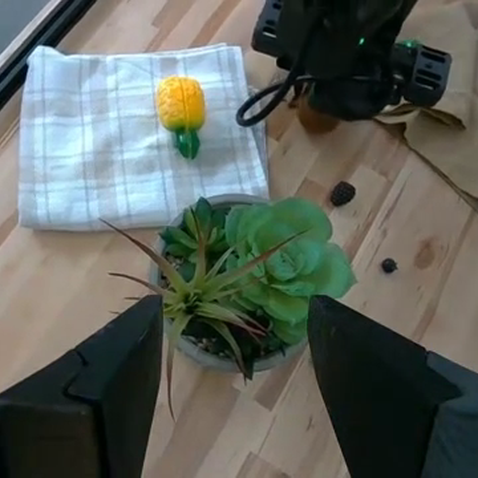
What's the horizontal offset of the folded white cloth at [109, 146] from the tool tip in this view? Answer: 10.9 centimeters to the left
Compute the distance along the gripper's forward axis from the finger tips to the folded white cloth. Answer: approximately 35.0 centimeters
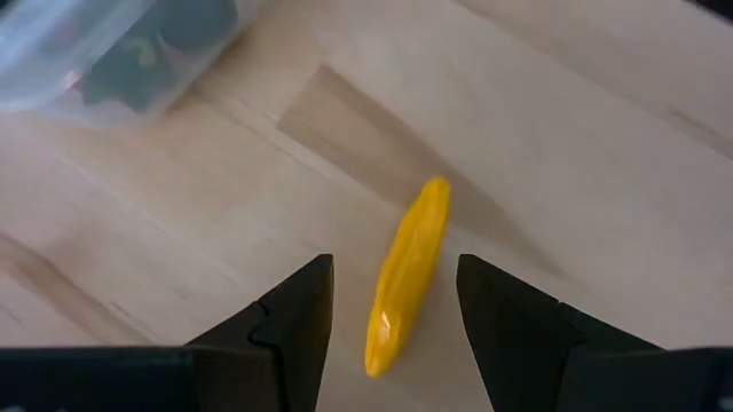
What's the horizontal offset of the box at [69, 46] from the tool tip in this view? Answer: 7.3 centimeters to the left
Compute the distance along the gripper's forward axis from the finger tips to the orange-yellow stick. Answer: approximately 0.6 centimeters
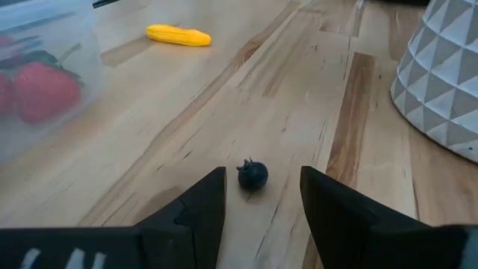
What's the horizontal offset of the dark berry from the tool tip in this view? Answer: 0.6 centimeters to the left
Compute the distance along the gripper's forward axis from the finger tips to the dark berry. Answer: approximately 0.6 centimeters
